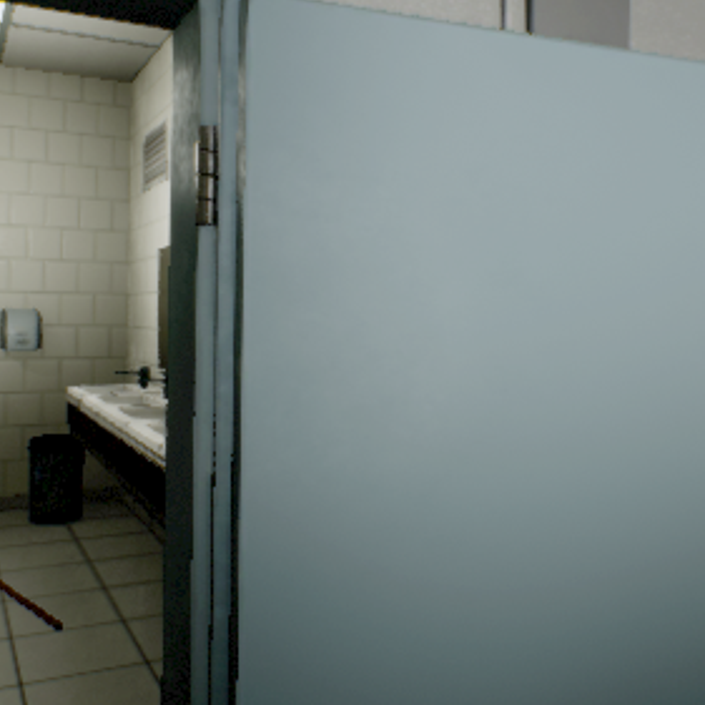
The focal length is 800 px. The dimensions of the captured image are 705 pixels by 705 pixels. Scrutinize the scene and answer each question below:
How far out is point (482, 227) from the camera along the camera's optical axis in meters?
1.57

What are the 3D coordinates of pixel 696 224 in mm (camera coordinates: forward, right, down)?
(1775, 756, -289)

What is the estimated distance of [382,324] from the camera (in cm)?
150

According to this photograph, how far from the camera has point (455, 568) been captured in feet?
5.20

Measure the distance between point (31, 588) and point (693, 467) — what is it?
3678 millimetres

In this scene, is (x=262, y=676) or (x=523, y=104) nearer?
(x=262, y=676)

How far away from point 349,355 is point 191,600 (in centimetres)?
53

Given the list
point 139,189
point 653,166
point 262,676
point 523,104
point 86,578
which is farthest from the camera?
point 139,189

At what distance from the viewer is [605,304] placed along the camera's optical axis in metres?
1.69

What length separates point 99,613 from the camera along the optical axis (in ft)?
13.2

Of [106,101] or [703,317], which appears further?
[106,101]

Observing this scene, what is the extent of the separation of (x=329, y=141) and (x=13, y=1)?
66 cm

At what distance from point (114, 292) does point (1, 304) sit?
829mm

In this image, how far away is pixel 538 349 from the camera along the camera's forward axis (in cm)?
163

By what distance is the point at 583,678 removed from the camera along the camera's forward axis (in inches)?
67.3

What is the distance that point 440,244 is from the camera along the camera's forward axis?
5.04 ft

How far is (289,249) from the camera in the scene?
142 centimetres

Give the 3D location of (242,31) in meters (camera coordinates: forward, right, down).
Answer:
(1.40, -0.20, -0.58)

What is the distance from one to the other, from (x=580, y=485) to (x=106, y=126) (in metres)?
5.46

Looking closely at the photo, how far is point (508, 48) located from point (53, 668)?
3.07 m

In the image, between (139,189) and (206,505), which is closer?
(206,505)

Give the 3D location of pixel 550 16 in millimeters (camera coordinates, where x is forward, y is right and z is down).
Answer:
(1764, 445, -762)

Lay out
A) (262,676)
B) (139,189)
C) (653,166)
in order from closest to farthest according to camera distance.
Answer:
(262,676)
(653,166)
(139,189)
